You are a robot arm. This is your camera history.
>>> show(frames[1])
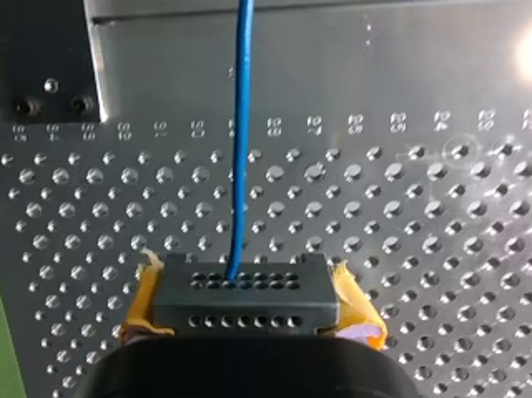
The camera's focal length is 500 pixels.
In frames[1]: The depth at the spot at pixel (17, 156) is 27.3 cm.
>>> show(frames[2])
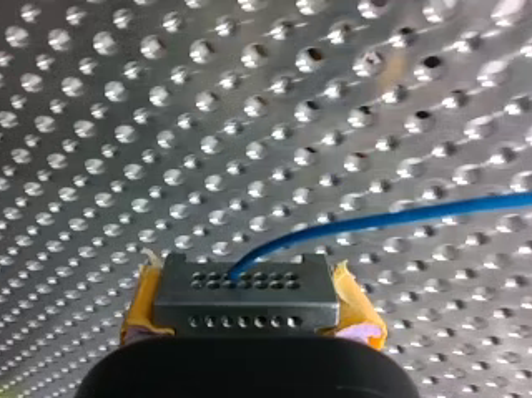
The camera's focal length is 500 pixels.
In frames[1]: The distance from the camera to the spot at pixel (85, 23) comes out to 24.4 cm.
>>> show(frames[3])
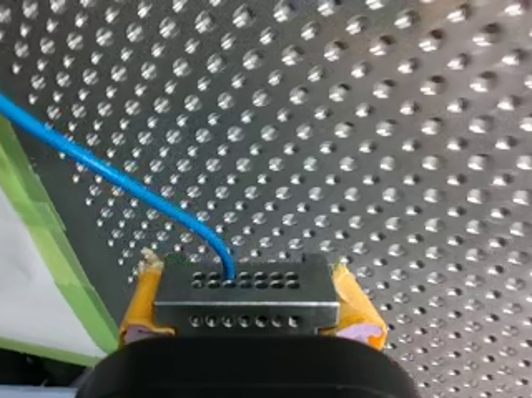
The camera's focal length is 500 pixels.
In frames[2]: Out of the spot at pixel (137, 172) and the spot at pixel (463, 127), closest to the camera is the spot at pixel (463, 127).
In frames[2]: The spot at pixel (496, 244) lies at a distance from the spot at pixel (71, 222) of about 20.4 cm.
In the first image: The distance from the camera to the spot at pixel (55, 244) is 28.8 cm.
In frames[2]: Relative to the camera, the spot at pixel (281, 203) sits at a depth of 22.3 cm.
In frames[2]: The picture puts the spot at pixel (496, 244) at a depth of 21.0 cm.
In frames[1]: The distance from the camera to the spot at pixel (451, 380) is 29.1 cm.
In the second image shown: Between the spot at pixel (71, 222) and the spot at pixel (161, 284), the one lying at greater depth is the spot at pixel (71, 222).
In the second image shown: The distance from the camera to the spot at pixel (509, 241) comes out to 20.7 cm.
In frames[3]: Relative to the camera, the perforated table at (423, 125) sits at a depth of 23.7 cm.
